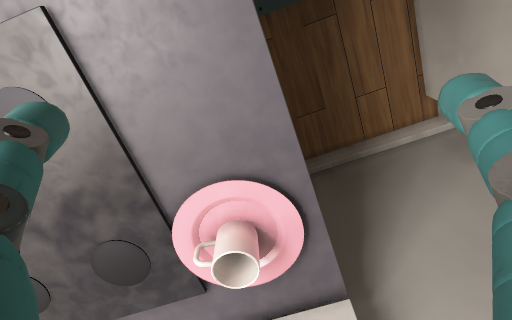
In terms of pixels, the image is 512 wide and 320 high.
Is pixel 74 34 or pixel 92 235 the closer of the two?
pixel 74 34

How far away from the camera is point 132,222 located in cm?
61.4

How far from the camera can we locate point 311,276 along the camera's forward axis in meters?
0.699

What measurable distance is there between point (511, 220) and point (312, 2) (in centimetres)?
138.4

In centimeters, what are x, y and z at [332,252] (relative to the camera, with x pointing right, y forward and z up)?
(16.1, 67.2, -19.5)

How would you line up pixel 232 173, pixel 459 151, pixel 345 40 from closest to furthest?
pixel 232 173
pixel 459 151
pixel 345 40

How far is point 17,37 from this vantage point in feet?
1.551

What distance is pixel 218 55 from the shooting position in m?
0.503

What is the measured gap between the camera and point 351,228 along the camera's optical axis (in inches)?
42.62

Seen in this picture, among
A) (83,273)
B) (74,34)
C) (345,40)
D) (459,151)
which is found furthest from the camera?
(345,40)

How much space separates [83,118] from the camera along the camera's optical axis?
1.727ft

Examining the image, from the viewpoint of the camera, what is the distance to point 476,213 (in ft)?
3.131

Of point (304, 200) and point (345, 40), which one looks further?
point (345, 40)

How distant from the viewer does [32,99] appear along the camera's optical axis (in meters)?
0.507

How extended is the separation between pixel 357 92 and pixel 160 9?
1.142 m

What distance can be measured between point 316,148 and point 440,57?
0.627 m

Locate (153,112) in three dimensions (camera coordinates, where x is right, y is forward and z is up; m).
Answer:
(-0.173, 0.538, 0.080)

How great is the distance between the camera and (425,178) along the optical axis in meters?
1.179

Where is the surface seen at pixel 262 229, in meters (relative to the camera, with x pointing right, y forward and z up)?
(0.013, 0.637, -0.139)

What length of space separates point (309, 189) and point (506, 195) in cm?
53.2

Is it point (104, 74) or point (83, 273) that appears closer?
point (104, 74)

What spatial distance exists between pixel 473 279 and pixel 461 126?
2.799 feet

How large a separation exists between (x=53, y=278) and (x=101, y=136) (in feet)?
1.160
